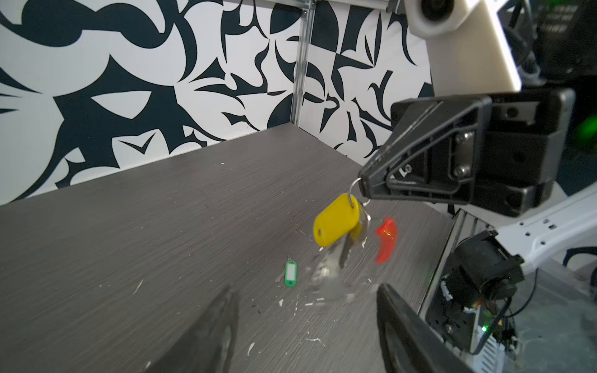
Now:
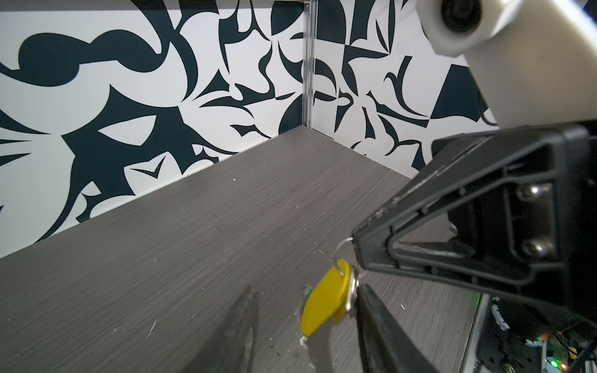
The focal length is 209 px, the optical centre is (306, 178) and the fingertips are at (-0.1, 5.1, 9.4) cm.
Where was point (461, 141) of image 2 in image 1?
[418, 104]
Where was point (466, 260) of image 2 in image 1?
[424, 184]
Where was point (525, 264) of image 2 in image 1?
[455, 181]
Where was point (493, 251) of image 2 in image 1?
[437, 178]
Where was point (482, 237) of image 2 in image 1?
[430, 171]
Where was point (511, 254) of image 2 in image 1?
[448, 177]
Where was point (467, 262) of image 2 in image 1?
[424, 185]
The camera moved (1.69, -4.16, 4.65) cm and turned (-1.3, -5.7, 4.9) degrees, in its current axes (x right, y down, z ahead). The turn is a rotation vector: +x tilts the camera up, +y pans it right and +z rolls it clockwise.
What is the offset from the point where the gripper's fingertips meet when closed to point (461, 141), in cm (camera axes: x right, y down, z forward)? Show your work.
In image 1: (418, 104)
Lens distortion: small, but non-square pixels can throw off triangulation
Depth ~ 10.8 cm
Right of the camera = (x - centre x) * depth / focal length = (461 - 306) * 10.8 / 209 = 8.0 cm
Down from the camera = (y - centre y) * depth / focal length = (141 - 178) * 10.8 / 209 = -1.9 cm
Offset = (right, down, depth) - fingertips = (8.0, -1.9, 10.8) - (-0.1, 5.1, 9.4) = (8.1, -7.0, 1.4) cm
Between the fingers? no
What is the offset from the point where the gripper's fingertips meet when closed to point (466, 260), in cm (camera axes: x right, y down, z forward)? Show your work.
In image 1: (424, 184)
Lens distortion: small
Without the rotation = (424, 184) rotated by (1.3, 5.7, -4.9) degrees = (453, 168)
Disparity in y = 168 - 260 = -92 px
Pixels from centre = 168 - 178 = -10 px
Depth = (focal length * move down - pixels from centre * move ahead) / disparity = (209 * (-4.16) - (-10) * 4.65) / (-92) = (-869.44 - (-46.5)) / (-92) = -822.94 / (-92) = 8.9 cm
Right of the camera ~ 6.9 cm
Down from the camera ~ 3.3 cm
Offset = (right, down, depth) - fingertips = (6.9, 3.3, 8.9) - (-0.1, 5.1, 9.4) = (7.0, -1.8, -0.5) cm
Between the fingers? no
